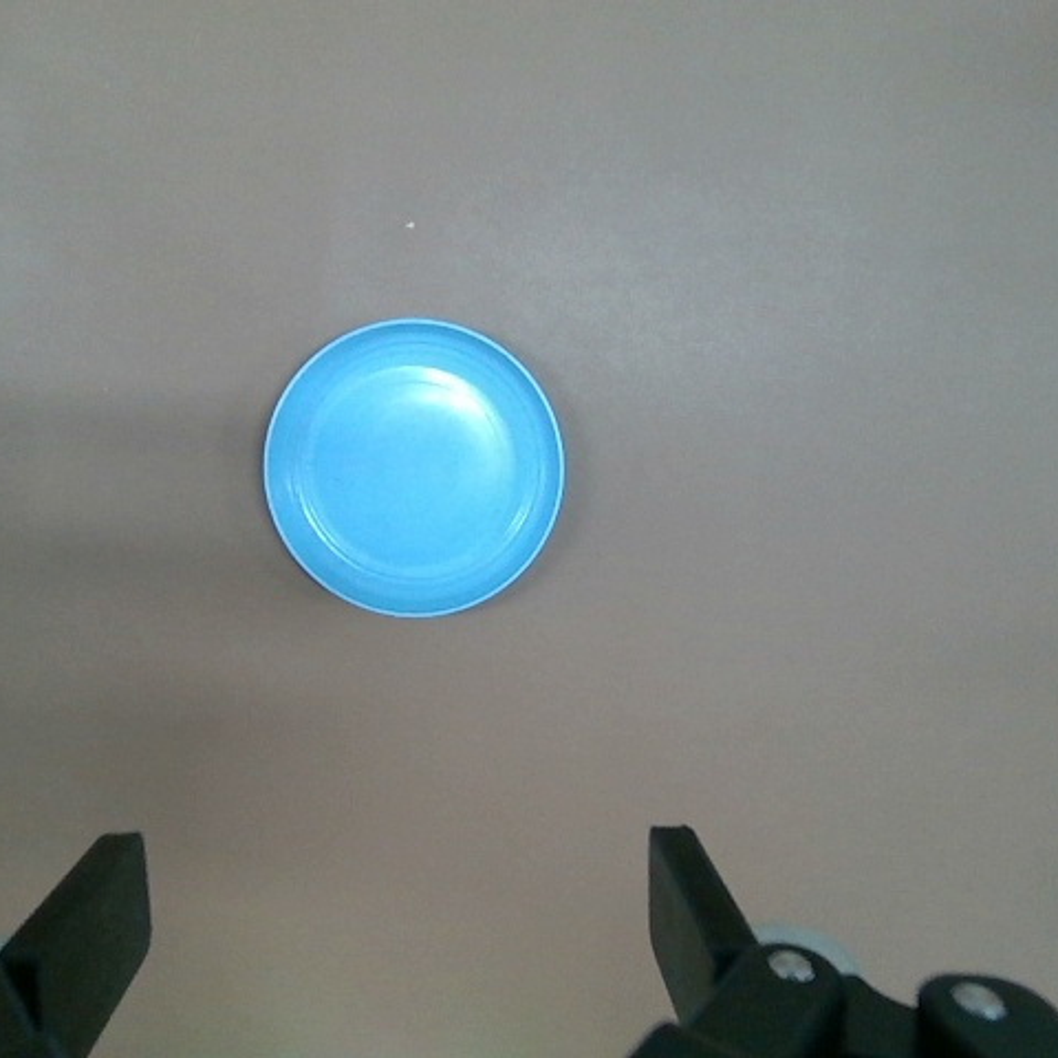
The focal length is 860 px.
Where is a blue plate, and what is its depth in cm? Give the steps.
Position in the image: (413, 452)
Endpoints: (265, 468), (563, 468)
Span in pixels = 563 − 265 = 298 px
Real span ≈ 19.7 cm
Depth = focal length × real span ÷ span in pixels = 860 × 19.7 ÷ 298 = 56.9 cm
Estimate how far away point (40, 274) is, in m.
0.56
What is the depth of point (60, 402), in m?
0.58
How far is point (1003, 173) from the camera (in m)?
0.54
